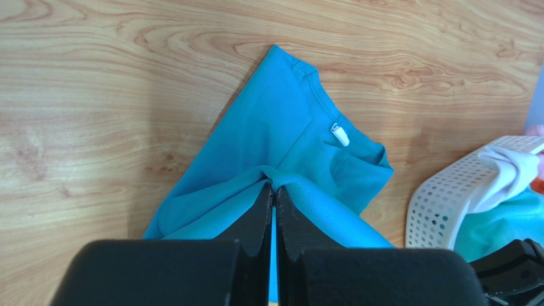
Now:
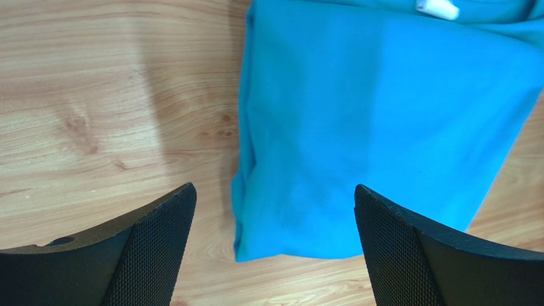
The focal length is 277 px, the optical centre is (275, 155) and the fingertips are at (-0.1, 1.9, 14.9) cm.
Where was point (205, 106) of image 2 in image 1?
[153, 146]
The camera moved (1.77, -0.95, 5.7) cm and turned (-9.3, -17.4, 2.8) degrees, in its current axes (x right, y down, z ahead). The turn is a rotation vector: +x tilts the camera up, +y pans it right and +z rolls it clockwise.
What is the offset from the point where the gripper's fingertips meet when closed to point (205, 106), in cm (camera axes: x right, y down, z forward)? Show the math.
In image 1: (153, 146)
Lens distortion: small
With the camera's turn undone = (153, 146) rotated by (9.3, 17.4, -2.8) degrees = (242, 106)
Shift in x = 242 - 205 = 37 px
Pixels from centre = 242 - 275 = -33 px
Depth = (focal length * move right - pixels from centre * move ahead) / shift = (277 * 1.77 - (-33) * 5.7) / 37 = (490.29 - (-188.1)) / 37 = 678.39 / 37 = 18.3 cm
Right of the camera = (x - centre x) * depth / focal length = (205 - 275) * 18.3 / 277 = -4.6 cm
Down from the camera = (y - centre y) * depth / focal length = (106 - 155) * 18.3 / 277 = -3.2 cm
From the fingertips = (right, down, depth) - fingertips = (-4.6, -3.2, 18.3) - (-0.1, 1.9, 14.9) = (-4.5, -5.1, 3.4) cm
Would the fingertips close on that exact spot? no
